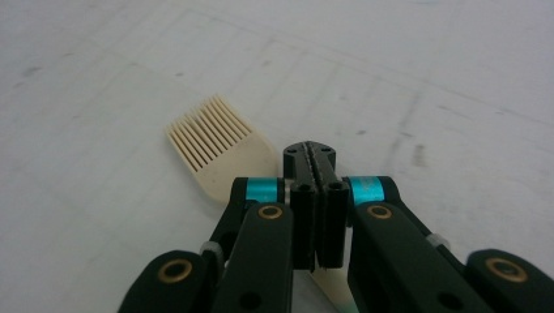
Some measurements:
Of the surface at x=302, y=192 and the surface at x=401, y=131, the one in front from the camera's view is the surface at x=302, y=192.
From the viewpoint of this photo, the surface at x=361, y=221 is 2.6 inches away.
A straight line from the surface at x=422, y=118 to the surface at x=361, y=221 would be 3.1 inches long.
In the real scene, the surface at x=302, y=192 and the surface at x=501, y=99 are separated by 4.4 inches, point to point.
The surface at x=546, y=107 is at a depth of 4.8 inches.
